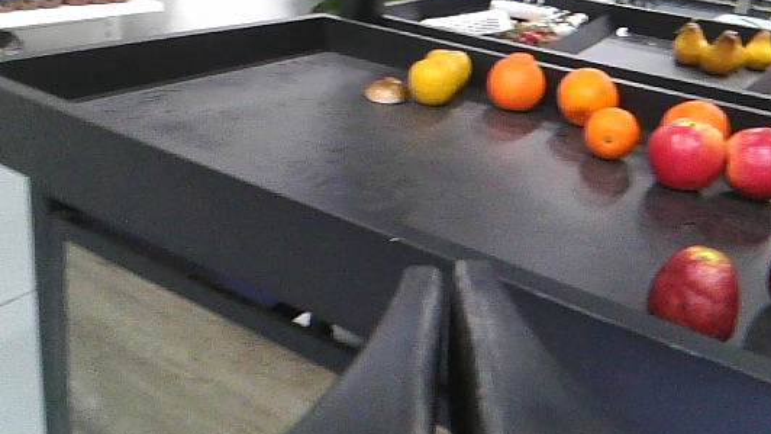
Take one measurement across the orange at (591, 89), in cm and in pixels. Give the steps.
Real span ≈ 9.1 cm
Edges: (560, 107), (610, 79)
Span in the image = √((610 - 560)² + (107 - 79)²) = 57 px
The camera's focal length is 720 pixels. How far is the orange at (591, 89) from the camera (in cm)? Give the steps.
Distance = focal length · real span / span in the image = 720 · 9.1 / 57 = 114.9 cm
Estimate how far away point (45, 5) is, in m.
2.598
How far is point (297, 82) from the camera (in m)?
1.218
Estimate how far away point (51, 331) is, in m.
1.008
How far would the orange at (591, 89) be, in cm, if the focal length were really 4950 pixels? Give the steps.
Distance = focal length · real span / span in the image = 4950 · 9.1 / 57 = 790.3 cm
